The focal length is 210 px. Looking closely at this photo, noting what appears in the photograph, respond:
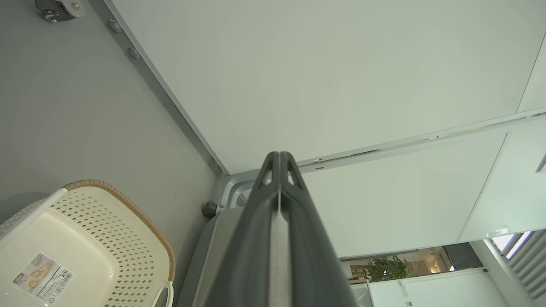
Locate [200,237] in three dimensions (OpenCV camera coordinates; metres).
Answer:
(-0.250, 0.311, 0.716)

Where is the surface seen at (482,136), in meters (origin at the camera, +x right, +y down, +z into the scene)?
(0.796, -0.043, 0.765)

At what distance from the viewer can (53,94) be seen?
0.429m

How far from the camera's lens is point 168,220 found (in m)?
0.660

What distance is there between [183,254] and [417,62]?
0.946 m

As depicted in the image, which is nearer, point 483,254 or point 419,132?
point 419,132

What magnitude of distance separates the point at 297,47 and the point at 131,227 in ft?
1.986

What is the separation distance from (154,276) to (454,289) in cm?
420.3

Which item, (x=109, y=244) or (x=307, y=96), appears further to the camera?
(x=307, y=96)

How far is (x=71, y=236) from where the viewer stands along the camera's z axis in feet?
1.301

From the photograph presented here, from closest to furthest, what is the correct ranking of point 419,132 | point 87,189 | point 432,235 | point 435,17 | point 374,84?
1. point 87,189
2. point 435,17
3. point 374,84
4. point 419,132
5. point 432,235

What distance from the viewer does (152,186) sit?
2.073 feet

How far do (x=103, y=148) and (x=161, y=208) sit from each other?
241 millimetres

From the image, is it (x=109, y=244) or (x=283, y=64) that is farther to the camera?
(x=283, y=64)

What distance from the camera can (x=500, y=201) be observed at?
3.320 feet

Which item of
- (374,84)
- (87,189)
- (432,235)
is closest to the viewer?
(87,189)

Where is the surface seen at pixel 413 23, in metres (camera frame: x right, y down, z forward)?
(0.372, -0.330, 0.539)

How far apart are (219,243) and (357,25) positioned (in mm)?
741

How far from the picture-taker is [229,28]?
0.568 metres

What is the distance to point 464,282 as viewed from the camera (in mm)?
2909

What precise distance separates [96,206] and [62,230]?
9.0 centimetres

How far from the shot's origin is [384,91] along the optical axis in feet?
2.202

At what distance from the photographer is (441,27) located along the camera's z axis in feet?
1.765
